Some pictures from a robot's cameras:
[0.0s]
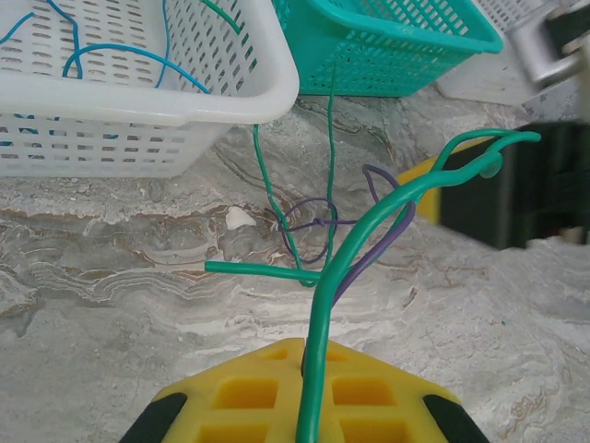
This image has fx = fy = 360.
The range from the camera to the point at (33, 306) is 17.6 cm.
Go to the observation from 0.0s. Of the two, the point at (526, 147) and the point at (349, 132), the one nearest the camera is the point at (526, 147).
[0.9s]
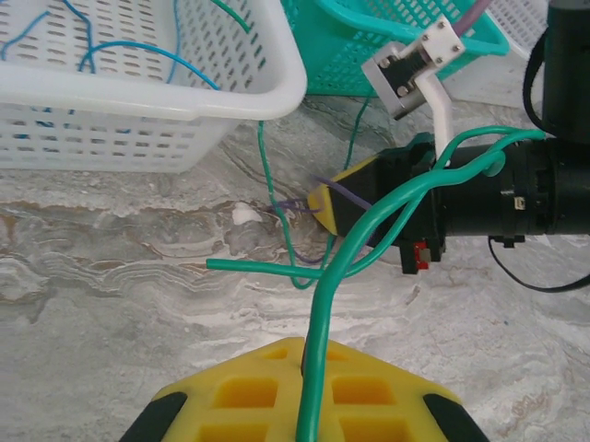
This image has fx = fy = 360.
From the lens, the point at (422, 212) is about 19.7 cm away.
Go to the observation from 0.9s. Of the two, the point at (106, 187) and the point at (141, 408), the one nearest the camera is the point at (141, 408).
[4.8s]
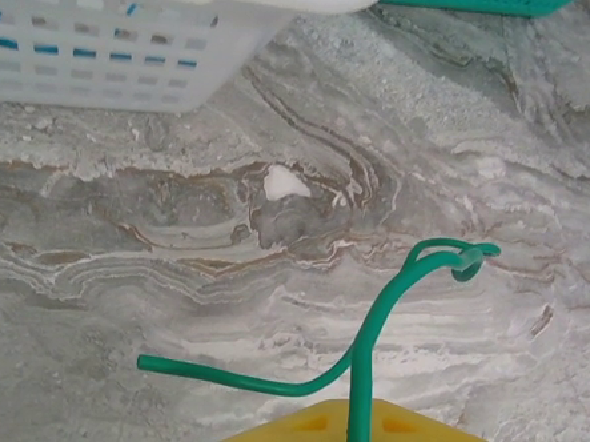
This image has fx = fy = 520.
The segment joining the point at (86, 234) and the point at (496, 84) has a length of 26.8 cm.
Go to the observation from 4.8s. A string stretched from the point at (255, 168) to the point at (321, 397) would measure 10.1 cm.
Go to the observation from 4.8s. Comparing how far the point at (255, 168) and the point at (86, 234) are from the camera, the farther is the point at (255, 168).
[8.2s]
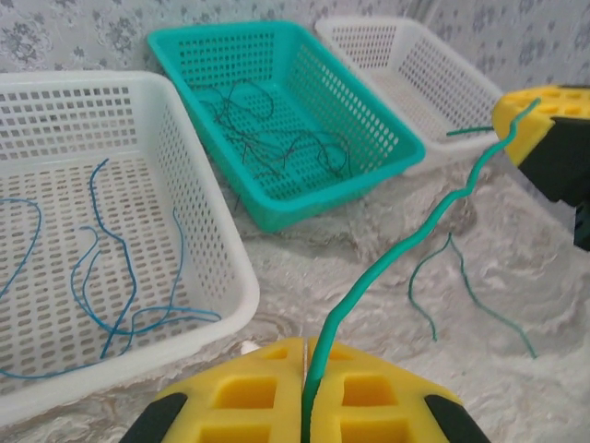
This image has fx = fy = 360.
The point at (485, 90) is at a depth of 65.1 cm.
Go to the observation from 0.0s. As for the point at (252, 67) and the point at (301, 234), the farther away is the point at (301, 234).
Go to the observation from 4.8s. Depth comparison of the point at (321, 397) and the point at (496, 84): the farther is the point at (496, 84).
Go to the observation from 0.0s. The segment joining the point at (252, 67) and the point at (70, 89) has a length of 10.0 cm.
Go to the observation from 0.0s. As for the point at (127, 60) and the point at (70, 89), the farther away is the point at (127, 60).
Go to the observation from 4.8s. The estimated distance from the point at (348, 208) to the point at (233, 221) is 5.6 cm.
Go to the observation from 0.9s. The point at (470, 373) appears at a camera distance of 27.6 cm.
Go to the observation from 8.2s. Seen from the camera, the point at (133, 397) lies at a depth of 33.0 cm.
